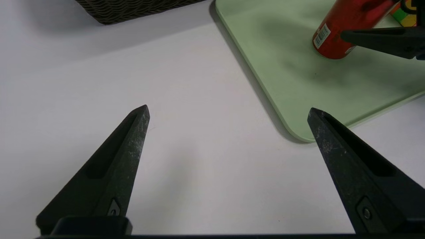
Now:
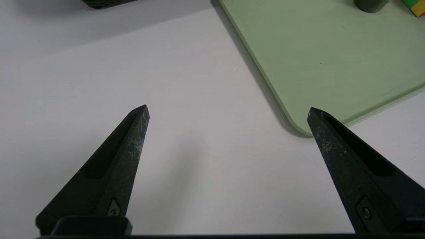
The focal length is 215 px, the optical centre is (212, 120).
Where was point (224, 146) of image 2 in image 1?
[224, 152]
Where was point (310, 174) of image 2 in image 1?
[306, 178]
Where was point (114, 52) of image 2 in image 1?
[121, 64]
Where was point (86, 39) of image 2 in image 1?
[96, 52]
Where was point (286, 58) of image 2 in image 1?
[283, 69]
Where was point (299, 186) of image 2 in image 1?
[296, 190]
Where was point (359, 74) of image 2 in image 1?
[353, 83]
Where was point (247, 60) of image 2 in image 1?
[246, 71]
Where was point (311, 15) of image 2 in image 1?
[307, 28]
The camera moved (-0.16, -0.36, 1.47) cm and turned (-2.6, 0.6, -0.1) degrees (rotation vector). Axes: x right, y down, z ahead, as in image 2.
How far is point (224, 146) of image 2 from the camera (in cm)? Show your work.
Same point in image 1: (224, 152)
Lens distortion: small
Corrected for the turn = (224, 152) rotated by (2.6, -0.6, 0.1) degrees = (222, 142)
Disparity in y = 142 - 146 = -4 px, too small to triangulate
Depth by eye ≈ 23.6 cm
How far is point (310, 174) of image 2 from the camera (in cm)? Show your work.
Same point in image 1: (306, 178)
Lens distortion: small
Corrected for the turn = (306, 178) rotated by (2.6, -0.6, 0.1) degrees = (302, 168)
Disparity in x = 302 - 310 = -8 px, too small to triangulate
Depth by eye ≈ 23.2 cm
